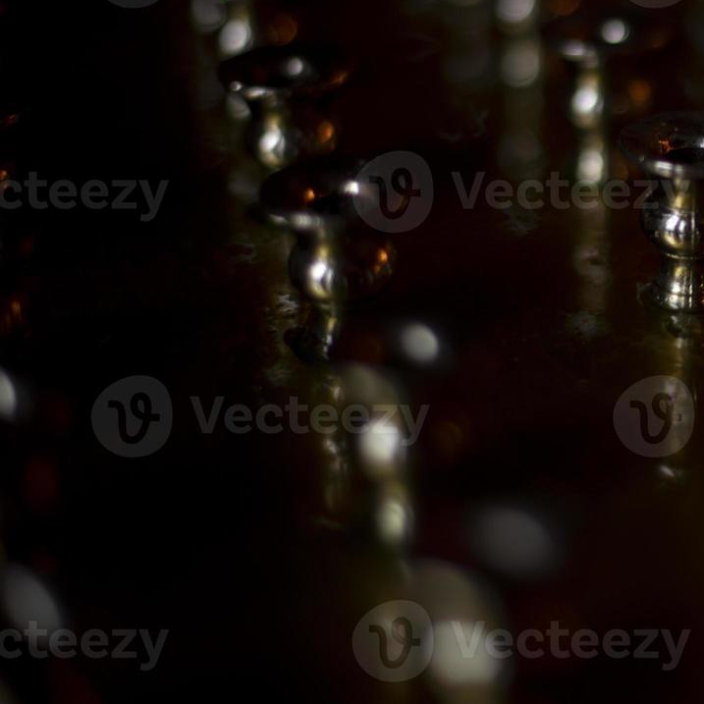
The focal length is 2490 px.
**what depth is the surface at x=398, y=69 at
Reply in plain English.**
The camera is separated from the surface at x=398, y=69 by 50.3 cm.

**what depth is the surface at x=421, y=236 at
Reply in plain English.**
The camera is separated from the surface at x=421, y=236 by 43.0 cm.

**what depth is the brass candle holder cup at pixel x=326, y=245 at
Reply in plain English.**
The camera is separated from the brass candle holder cup at pixel x=326, y=245 by 38.4 cm.

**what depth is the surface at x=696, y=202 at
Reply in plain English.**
The camera is separated from the surface at x=696, y=202 by 39.3 cm.

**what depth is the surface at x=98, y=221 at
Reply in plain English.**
The camera is separated from the surface at x=98, y=221 by 43.3 cm.

